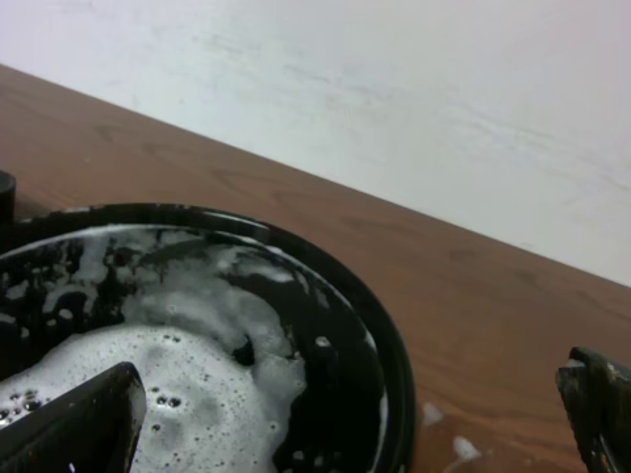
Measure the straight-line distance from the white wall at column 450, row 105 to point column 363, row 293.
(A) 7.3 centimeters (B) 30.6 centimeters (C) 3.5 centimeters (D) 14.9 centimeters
(B) 30.6 centimeters
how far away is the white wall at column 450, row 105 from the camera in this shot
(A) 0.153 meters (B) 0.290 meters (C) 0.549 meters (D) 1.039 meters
(C) 0.549 meters
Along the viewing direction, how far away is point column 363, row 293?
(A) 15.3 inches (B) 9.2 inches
(A) 15.3 inches
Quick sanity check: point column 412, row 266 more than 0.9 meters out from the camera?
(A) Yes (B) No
(B) No
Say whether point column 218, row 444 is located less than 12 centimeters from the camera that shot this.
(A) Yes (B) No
(B) No
